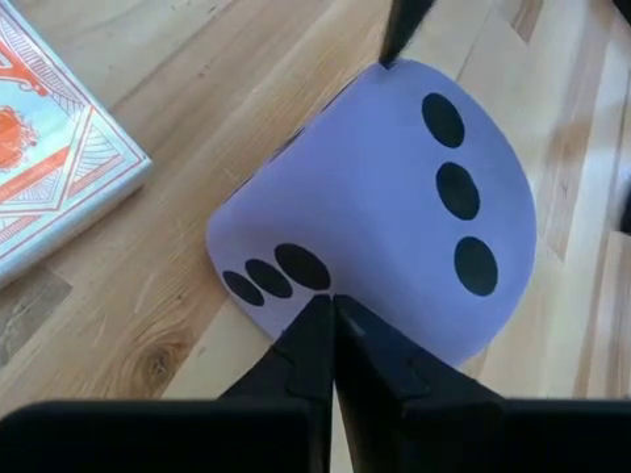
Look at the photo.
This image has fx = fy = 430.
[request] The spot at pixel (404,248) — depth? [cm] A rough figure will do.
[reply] Approx. 10 centimetres.
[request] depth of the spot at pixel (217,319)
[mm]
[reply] Approx. 154 millimetres.
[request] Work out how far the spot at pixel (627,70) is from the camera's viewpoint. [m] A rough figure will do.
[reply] Approx. 0.45 metres.
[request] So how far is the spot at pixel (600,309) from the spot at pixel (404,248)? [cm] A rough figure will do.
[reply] Approx. 27 centimetres.
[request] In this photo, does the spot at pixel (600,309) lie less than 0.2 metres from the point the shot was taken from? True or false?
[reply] False.
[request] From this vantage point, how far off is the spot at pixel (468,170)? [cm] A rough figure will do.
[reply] Approx. 12 centimetres.
